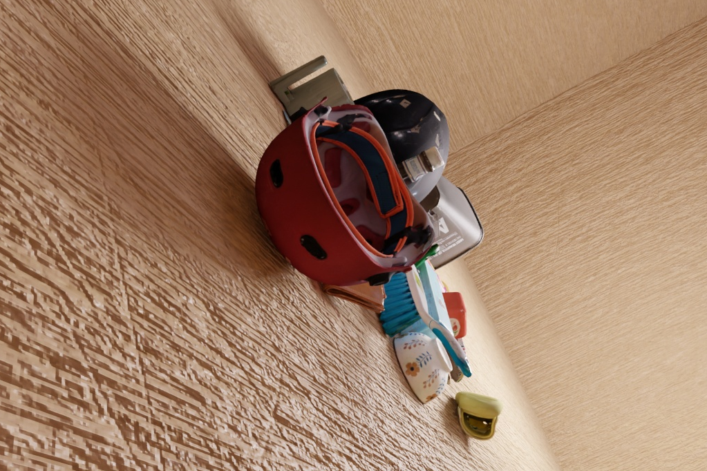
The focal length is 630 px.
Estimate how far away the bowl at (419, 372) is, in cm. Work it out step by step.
Opposite edges: (398, 334), (431, 400)
Actual size ~ 11.5 cm
Size in the image = sqrt((431 - 398)**2 + (400 - 334)**2) = 74 px
Distance from the camera = focal length * actual size / size in the image = 630 * 11.5 / 74 = 97.9 cm
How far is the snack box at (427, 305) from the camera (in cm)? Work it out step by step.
Opposite edges: (422, 262), (453, 341)
Actual size ~ 14.9 cm
Size in the image = sqrt((453 - 422)**2 + (341 - 262)**2) = 85 px
Distance from the camera = focal length * actual size / size in the image = 630 * 14.9 / 85 = 110.4 cm
